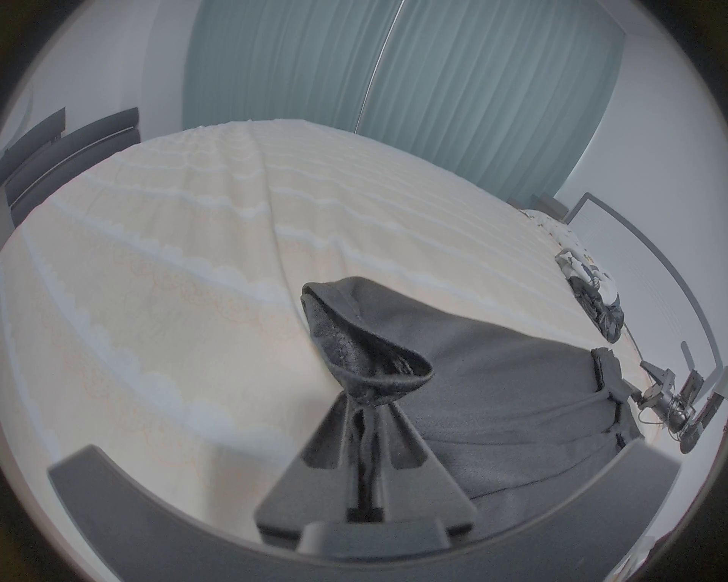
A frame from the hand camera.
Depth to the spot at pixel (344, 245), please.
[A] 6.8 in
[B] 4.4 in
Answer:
A
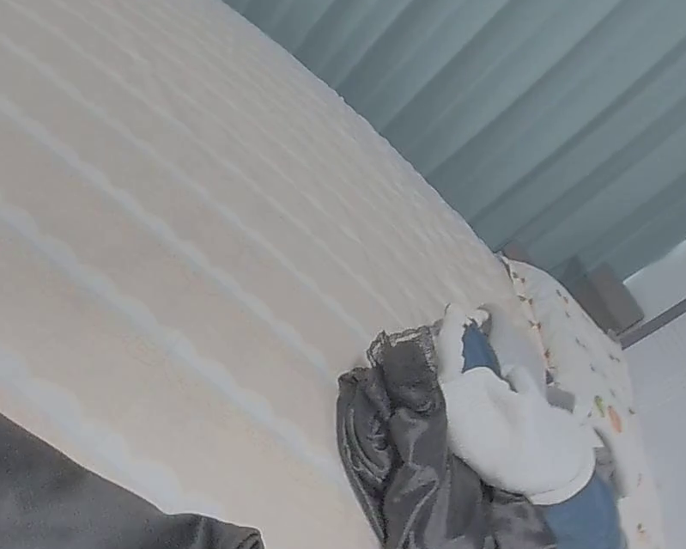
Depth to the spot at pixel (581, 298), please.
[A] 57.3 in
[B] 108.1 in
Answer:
A
